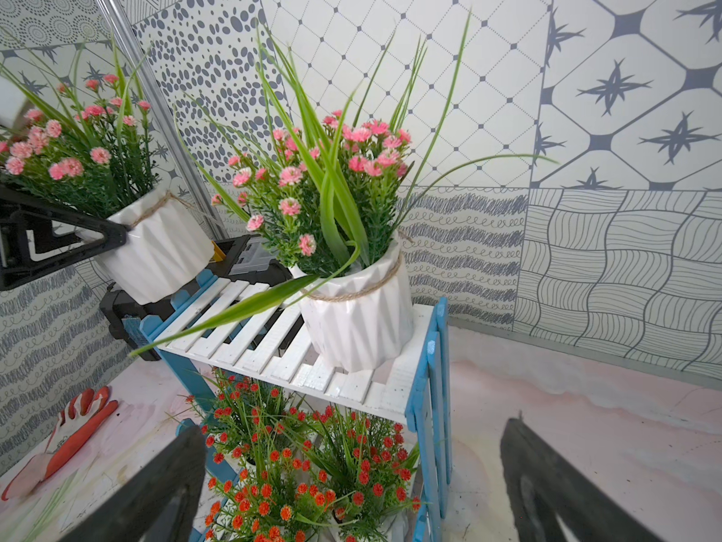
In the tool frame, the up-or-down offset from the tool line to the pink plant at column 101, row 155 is 0.055 meters up.
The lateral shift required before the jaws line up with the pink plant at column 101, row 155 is 0.190 meters to the left.
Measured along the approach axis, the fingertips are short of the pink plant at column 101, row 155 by 0.177 meters.
